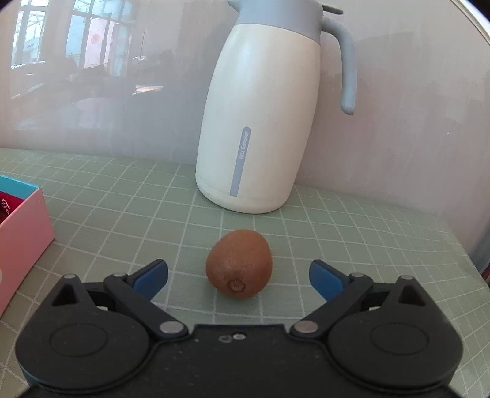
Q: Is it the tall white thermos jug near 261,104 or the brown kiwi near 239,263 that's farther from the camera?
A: tall white thermos jug
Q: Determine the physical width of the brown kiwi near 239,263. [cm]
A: 5.0
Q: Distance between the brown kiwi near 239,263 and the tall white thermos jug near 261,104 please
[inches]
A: 5.7
